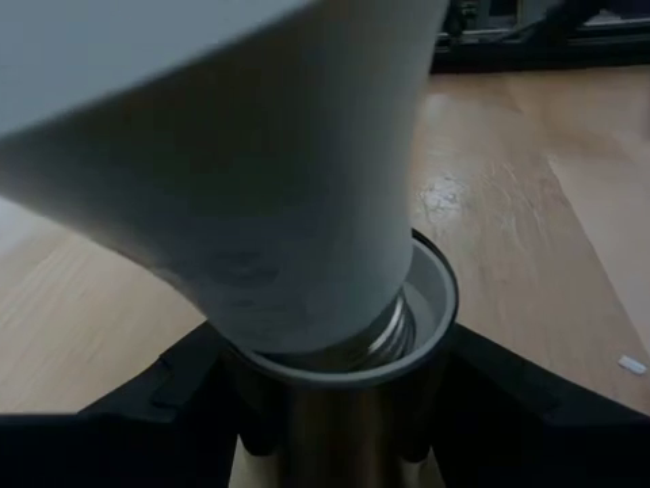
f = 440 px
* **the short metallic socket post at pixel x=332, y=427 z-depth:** 2.8in.
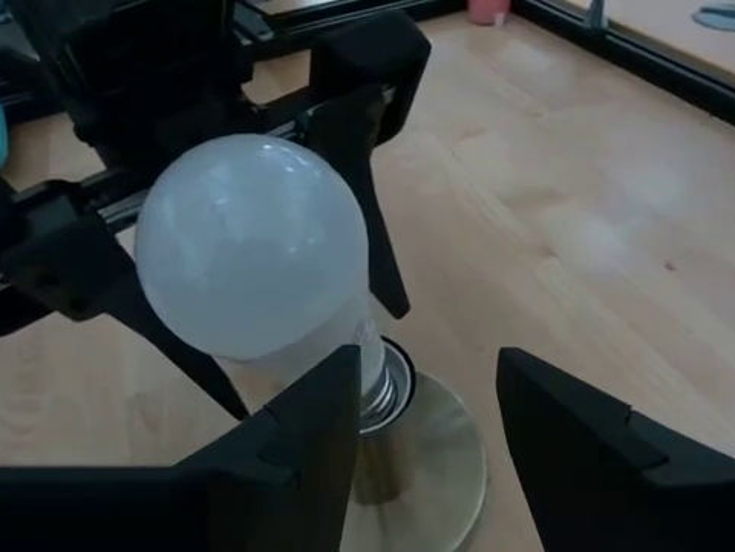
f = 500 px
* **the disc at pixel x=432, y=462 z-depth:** 8.8in.
